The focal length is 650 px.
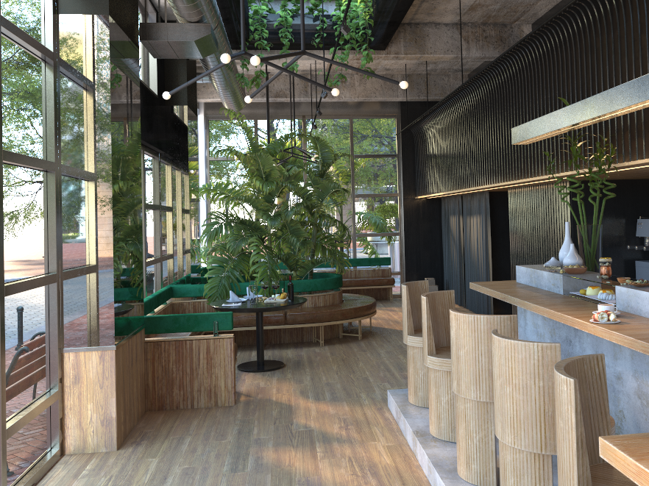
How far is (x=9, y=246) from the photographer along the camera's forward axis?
428cm

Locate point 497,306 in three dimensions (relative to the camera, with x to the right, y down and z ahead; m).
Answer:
(2.75, 1.00, 10.27)

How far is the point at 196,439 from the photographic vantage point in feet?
17.3

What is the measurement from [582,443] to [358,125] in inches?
456

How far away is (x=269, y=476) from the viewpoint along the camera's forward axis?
4.45 m

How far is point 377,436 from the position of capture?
16.7 feet

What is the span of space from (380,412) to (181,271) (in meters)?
4.24

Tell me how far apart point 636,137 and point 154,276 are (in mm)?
6268

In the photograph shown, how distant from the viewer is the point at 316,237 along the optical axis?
9874 millimetres

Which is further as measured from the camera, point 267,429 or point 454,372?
point 267,429

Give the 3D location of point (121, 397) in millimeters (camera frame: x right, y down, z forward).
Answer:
(-1550, 1177, 5232)

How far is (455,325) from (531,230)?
501 cm

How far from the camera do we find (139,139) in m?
5.97

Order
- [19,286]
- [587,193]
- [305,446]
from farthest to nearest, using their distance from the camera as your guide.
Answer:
[587,193], [305,446], [19,286]

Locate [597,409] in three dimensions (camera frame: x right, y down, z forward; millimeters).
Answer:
(1060, 649, 2517)

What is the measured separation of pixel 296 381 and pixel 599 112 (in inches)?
164

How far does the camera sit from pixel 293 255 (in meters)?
9.40

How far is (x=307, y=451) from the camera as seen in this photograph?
4.87m

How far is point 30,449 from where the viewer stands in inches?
182

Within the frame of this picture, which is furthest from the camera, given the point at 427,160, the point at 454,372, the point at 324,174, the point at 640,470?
the point at 427,160

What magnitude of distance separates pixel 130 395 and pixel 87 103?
2.36 metres

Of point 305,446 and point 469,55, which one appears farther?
point 469,55

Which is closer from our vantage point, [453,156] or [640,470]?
[640,470]
